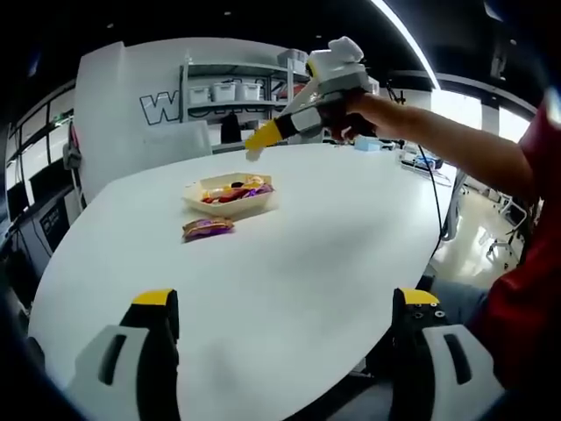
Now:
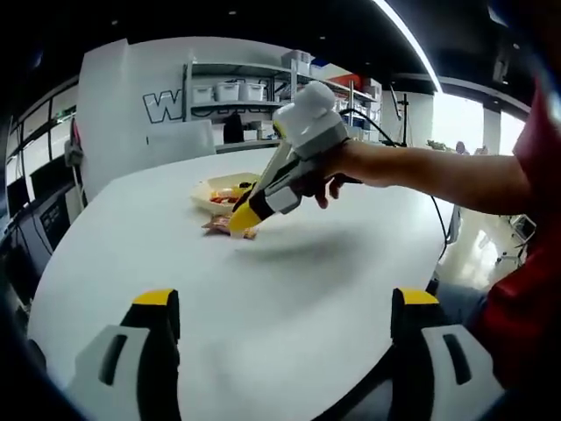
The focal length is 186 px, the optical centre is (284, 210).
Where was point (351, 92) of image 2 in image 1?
hidden
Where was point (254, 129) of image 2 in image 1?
[251, 128]
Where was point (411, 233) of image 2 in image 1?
[408, 228]
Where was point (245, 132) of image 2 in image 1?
[243, 132]
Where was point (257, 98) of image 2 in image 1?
[253, 98]
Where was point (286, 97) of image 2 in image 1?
[282, 96]
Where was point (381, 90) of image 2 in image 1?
[379, 87]
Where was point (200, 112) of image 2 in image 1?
[197, 113]
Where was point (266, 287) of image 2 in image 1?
[256, 283]
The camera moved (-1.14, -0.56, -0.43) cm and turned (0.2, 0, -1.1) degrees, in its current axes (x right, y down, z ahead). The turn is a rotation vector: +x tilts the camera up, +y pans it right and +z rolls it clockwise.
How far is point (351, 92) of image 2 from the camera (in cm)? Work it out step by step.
Match in image 1: hidden, so can't triangulate
Depth by eye: about 298.7 cm
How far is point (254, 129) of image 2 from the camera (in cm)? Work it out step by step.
Match in image 1: (251, 128)
Lens distortion: too large to triangulate
Depth by eye: about 257.4 cm
